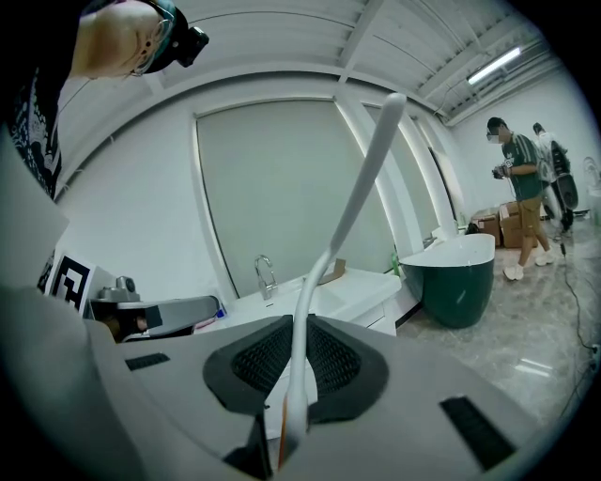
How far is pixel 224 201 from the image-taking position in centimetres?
96.2

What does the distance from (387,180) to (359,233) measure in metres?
0.573

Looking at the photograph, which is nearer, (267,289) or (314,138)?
(267,289)

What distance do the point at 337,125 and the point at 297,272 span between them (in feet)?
4.933

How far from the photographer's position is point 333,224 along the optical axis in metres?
1.156

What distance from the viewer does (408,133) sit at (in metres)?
1.381

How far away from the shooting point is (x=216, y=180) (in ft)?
3.107

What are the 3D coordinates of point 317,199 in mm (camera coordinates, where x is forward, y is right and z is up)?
(1129, 131, 336)

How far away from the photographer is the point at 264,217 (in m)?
1.028

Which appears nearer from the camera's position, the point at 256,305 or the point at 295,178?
the point at 256,305

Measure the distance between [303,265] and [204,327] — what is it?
0.773m

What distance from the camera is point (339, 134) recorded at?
3.960ft

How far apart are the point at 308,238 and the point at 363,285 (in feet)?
2.040

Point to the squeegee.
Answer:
[349, 214]

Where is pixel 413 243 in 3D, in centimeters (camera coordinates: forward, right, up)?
(113.7, 105.4, -2.9)

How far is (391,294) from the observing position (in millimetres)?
436

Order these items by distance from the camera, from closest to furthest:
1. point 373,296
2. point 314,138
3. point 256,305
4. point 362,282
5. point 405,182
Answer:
point 373,296 < point 362,282 < point 256,305 < point 314,138 < point 405,182

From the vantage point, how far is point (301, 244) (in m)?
1.088
